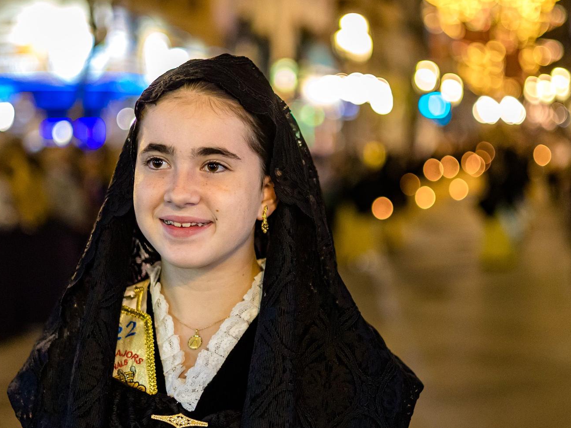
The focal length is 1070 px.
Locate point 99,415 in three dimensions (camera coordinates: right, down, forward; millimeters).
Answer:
(-422, 457, 2439)

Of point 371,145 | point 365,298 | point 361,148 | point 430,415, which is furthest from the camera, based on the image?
point 361,148

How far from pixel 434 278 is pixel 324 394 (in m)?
13.8

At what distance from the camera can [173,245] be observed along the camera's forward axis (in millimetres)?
2482

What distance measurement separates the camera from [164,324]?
2.60 m

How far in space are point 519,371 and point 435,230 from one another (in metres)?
16.8

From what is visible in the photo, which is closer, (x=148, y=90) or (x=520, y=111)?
(x=148, y=90)

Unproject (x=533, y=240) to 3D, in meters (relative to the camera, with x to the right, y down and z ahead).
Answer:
(5.32, 0.57, 23.06)

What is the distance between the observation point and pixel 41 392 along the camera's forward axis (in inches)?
103

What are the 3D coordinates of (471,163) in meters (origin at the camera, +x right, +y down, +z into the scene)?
(9.17, -2.49, 52.93)

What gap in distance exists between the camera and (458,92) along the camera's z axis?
152 ft

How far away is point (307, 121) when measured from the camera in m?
40.1

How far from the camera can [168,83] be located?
247cm

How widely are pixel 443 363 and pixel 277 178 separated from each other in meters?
7.38

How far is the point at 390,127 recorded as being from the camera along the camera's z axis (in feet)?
213

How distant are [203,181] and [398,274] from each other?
14429mm

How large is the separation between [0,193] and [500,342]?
224 inches

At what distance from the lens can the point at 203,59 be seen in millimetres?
2573

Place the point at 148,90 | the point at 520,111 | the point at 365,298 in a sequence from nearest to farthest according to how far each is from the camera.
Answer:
the point at 148,90
the point at 365,298
the point at 520,111

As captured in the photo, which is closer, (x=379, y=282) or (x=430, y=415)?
(x=430, y=415)

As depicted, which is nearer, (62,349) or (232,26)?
(62,349)

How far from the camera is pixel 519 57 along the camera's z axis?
47.9m

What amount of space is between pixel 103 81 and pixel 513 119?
5495cm
